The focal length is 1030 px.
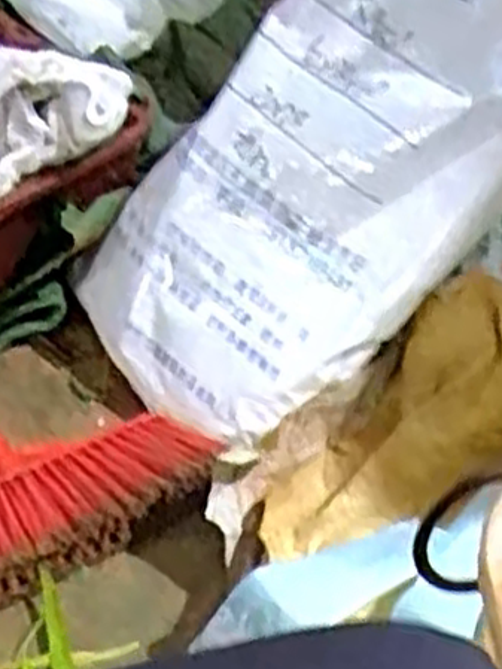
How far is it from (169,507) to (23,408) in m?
0.262

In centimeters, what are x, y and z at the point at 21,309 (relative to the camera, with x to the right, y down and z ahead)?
(-23.9, -2.4, 111.0)

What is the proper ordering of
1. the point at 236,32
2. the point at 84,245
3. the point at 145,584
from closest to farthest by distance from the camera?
the point at 145,584 < the point at 84,245 < the point at 236,32

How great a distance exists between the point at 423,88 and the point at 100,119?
0.308 m

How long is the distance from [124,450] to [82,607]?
0.149 metres

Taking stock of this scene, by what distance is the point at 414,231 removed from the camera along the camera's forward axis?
0.934 meters

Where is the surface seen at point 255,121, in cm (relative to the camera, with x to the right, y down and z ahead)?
(0.6, -20.2, 102.9)

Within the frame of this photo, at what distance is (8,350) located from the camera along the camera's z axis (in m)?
1.136

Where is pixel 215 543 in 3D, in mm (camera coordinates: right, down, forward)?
(-31, 180, 877)

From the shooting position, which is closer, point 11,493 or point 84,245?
point 11,493

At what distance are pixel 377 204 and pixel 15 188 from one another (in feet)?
1.193

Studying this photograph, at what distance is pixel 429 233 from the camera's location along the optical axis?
93.4cm

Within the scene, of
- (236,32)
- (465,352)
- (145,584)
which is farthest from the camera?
(236,32)

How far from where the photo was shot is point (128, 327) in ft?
3.375

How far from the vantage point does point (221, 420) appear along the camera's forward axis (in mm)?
968

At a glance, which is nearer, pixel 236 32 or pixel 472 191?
pixel 472 191

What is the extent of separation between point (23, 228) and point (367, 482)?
0.429 meters

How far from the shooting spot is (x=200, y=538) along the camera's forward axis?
2.913 ft

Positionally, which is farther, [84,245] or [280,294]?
[84,245]

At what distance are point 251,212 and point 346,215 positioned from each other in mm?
97

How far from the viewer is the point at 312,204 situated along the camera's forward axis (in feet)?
3.173

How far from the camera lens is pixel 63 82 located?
1.033 m

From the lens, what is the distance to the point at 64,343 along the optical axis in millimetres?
1129
